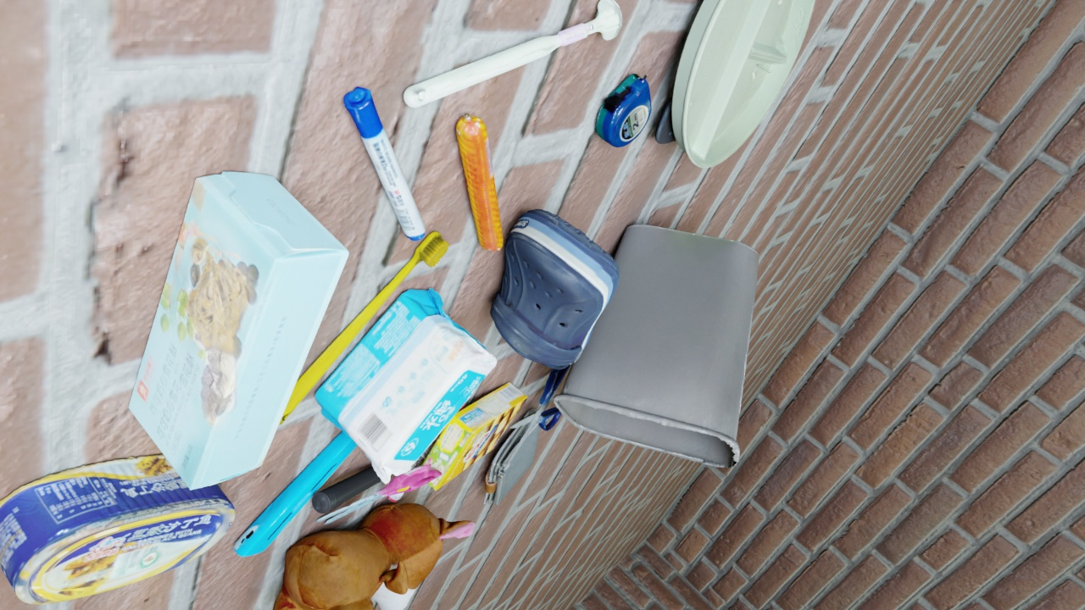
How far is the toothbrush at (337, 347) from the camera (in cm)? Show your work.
Edge pixels: (443, 237), (281, 416)
Real size across the line of sight ≈ 18.4 cm
Apparent size = √((443 − 281)² + (416 − 237)²) = 241 px
Focal length ≈ 780 px
Distance from the camera = focal length × real size ÷ apparent size = 780 × 18.4 ÷ 241 = 59.6 cm
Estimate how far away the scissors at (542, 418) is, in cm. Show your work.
Edge pixels: (567, 368), (512, 470)
Real size across the line of sight ≈ 14.9 cm
Apparent size = √((567 − 512)² + (470 − 368)²) = 116 px
Distance from the camera = focal length × real size ÷ apparent size = 780 × 14.9 ÷ 116 = 100.2 cm
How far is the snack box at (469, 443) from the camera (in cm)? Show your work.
Edge pixels: (431, 481), (526, 399)
Real size across the line of sight ≈ 14.1 cm
Apparent size = √((526 − 431)² + (481 − 399)²) = 125 px
Distance from the camera = focal length × real size ÷ apparent size = 780 × 14.1 ÷ 125 = 88.0 cm
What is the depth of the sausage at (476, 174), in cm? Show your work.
Edge pixels: (467, 115), (496, 251)
Real size across the line of sight ≈ 10.5 cm
Apparent size = √((496 − 467)² + (251 − 115)²) = 139 px
Distance from the camera = focal length × real size ÷ apparent size = 780 × 10.5 ÷ 139 = 58.9 cm
